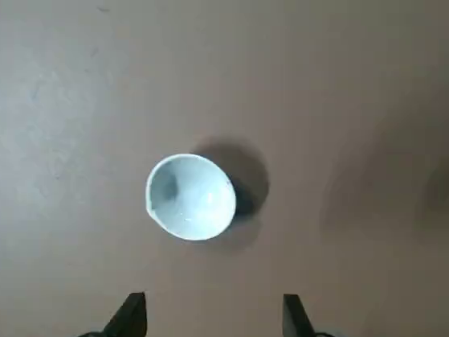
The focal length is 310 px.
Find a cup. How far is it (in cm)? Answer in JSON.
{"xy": [191, 198], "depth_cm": 24.1}
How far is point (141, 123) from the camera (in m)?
0.233
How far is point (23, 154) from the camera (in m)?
0.259
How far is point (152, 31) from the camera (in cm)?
20.8
